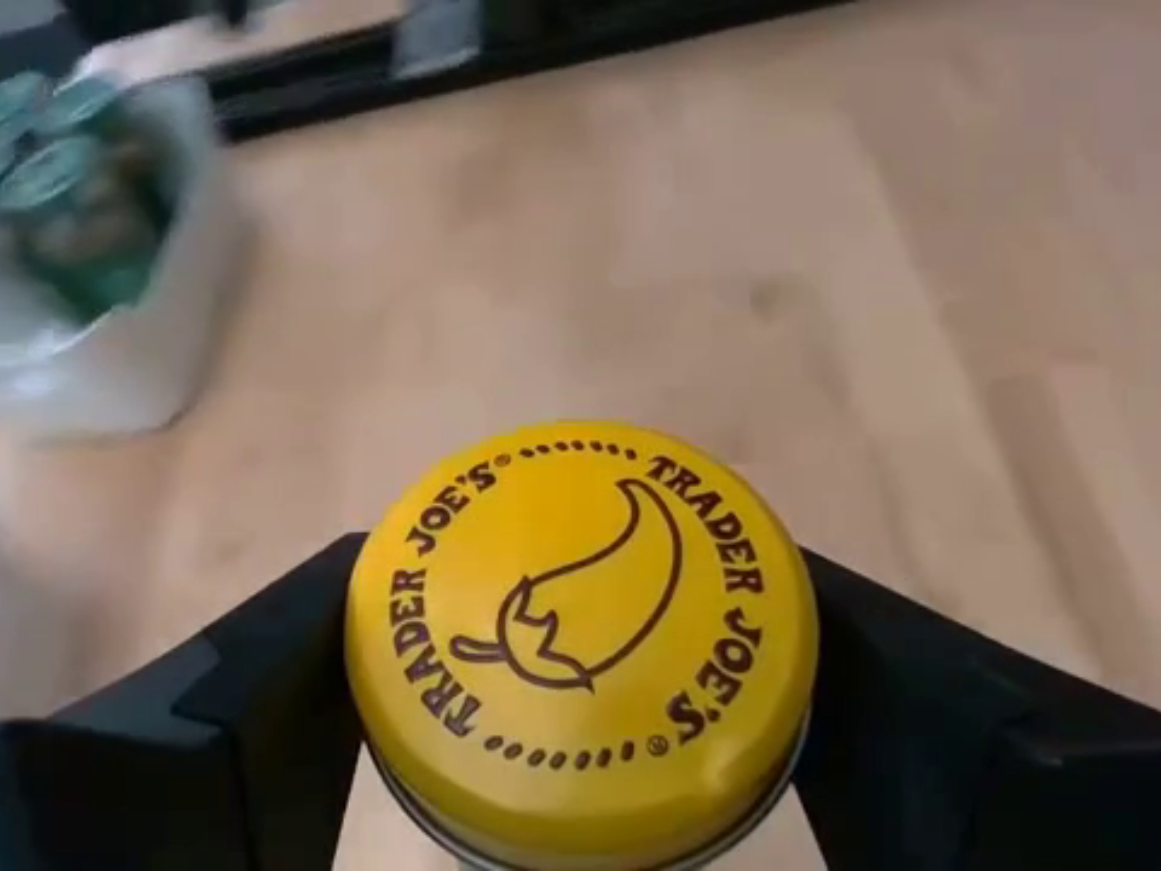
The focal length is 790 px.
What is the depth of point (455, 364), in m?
0.399
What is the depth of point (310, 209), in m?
0.494
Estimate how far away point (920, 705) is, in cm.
6.7
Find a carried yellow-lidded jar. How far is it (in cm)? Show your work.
Position in the image: (584, 615)
Opposite edges: (347, 645), (816, 645)
Size in the image = 816 - 347 = 469 px
True size ~ 4.5 cm
Distance = focal length * true size / size in the image = 790 * 4.5 / 469 = 7.6 cm
